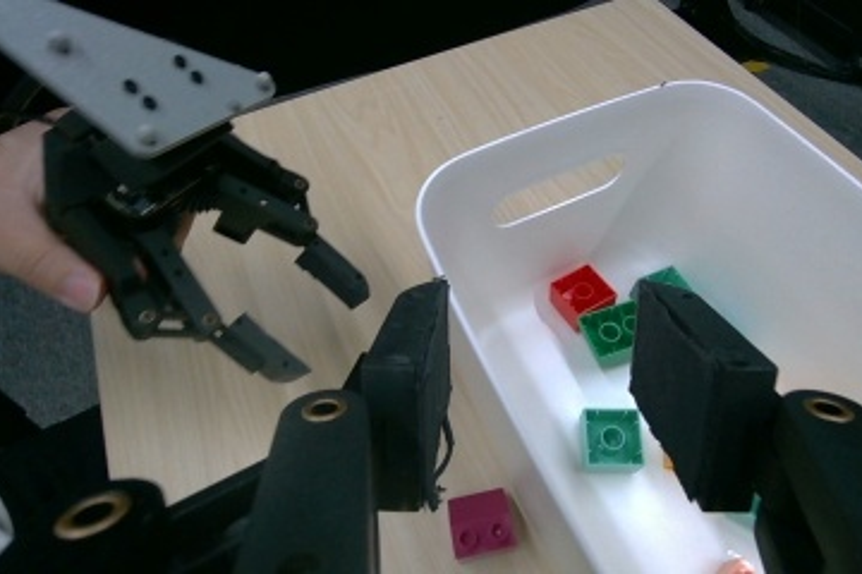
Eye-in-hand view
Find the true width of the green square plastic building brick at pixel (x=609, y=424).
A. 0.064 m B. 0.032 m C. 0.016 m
B. 0.032 m
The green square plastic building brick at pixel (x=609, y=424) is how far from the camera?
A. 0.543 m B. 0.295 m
B. 0.295 m
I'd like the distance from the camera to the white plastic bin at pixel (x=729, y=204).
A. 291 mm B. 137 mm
A. 291 mm
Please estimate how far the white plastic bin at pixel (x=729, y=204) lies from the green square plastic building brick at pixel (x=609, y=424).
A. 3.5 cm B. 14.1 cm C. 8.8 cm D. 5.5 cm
B. 14.1 cm
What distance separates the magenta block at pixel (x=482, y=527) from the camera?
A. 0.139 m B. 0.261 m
B. 0.261 m
